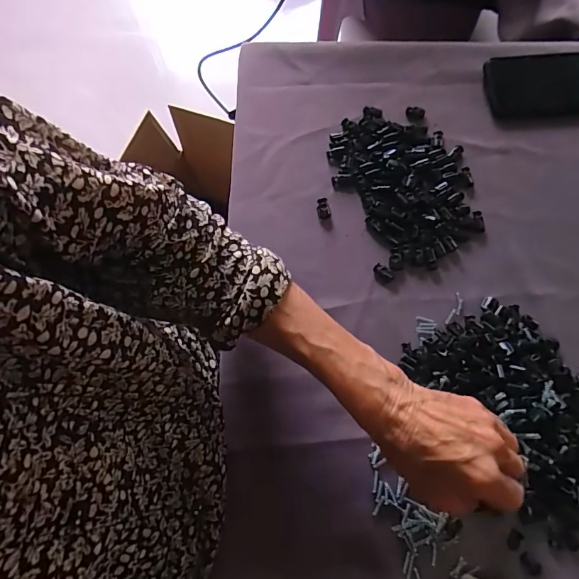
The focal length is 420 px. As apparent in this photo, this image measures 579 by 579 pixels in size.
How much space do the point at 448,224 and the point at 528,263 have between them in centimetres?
8.5

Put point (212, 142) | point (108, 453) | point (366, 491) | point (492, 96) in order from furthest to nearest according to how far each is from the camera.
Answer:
point (212, 142) → point (492, 96) → point (366, 491) → point (108, 453)

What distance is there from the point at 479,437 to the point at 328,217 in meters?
0.240

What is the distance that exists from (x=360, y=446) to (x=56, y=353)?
9.77 inches

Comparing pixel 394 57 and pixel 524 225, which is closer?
pixel 524 225

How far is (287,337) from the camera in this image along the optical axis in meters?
0.293

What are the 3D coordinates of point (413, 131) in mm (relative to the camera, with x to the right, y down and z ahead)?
(134, -171, 435)

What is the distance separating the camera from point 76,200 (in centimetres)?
21.6

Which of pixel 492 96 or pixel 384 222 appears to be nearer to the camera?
pixel 384 222

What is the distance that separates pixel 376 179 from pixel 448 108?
0.418 feet

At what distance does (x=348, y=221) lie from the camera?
0.419 meters

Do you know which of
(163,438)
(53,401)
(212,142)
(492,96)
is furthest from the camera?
(212,142)

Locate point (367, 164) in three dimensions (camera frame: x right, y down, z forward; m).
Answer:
(0.082, -0.132, 0.427)

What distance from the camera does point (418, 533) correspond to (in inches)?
13.03

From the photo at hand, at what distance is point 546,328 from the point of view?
375mm

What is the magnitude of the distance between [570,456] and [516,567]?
0.312 ft

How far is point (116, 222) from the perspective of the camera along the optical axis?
9.49 inches

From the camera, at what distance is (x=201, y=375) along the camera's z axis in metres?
0.355

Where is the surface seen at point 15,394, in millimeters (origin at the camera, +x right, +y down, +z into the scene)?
(-126, 48, 202)

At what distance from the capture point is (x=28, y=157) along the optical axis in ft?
0.641

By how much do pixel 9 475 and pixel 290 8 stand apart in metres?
1.819

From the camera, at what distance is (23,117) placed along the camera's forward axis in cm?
20.6

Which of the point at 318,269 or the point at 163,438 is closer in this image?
the point at 163,438
